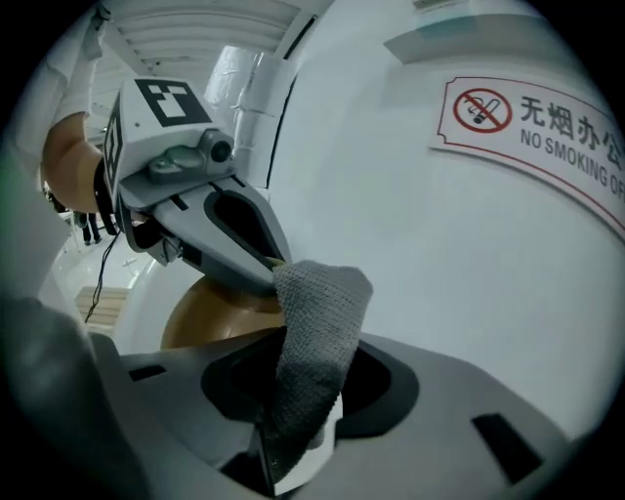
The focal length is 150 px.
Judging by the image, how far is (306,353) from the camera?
0.208ft

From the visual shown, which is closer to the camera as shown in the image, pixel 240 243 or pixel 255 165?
pixel 240 243

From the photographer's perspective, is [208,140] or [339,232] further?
[339,232]

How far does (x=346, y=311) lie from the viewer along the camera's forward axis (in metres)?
0.070

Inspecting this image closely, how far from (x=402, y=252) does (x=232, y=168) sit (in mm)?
200

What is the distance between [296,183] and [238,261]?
38.4cm

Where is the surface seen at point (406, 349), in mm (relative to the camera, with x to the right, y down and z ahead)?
(109, 113, 136)

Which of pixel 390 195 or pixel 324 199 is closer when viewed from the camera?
pixel 390 195

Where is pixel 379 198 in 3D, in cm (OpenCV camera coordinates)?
(9.0, -7.3, 18.6)

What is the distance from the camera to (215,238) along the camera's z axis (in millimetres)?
82

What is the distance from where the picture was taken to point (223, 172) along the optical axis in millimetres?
106

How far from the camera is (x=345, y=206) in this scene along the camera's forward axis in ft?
0.798

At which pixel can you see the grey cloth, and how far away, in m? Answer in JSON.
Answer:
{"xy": [312, 331], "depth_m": 0.067}

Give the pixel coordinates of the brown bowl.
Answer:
(210, 317)

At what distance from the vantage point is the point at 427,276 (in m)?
0.131

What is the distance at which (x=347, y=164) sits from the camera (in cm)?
23.8

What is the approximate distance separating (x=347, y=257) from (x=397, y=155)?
16.6cm

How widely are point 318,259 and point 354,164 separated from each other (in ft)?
0.629

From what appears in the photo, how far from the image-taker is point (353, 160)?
0.225 m
